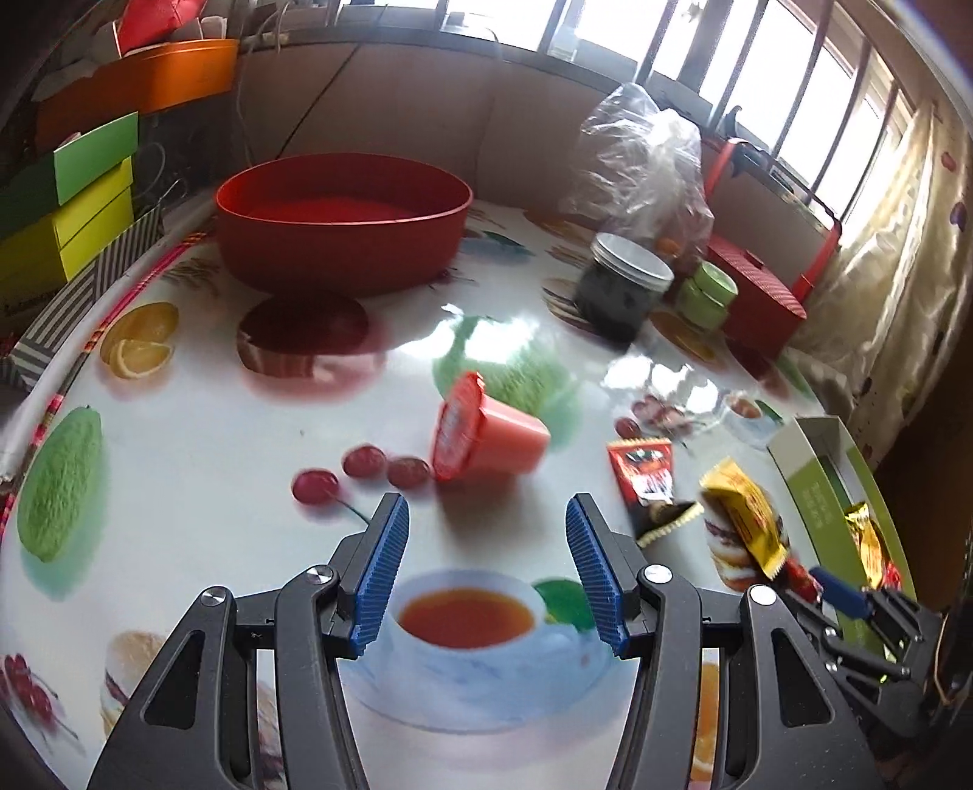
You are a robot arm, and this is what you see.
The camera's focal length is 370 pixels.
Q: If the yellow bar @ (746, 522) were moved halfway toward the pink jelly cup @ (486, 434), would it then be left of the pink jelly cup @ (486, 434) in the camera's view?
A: no
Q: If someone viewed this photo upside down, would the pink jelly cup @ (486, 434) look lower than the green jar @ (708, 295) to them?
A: no
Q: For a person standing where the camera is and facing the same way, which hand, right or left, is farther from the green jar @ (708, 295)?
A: left
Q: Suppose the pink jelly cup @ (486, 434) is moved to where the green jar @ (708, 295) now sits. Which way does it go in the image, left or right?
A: right
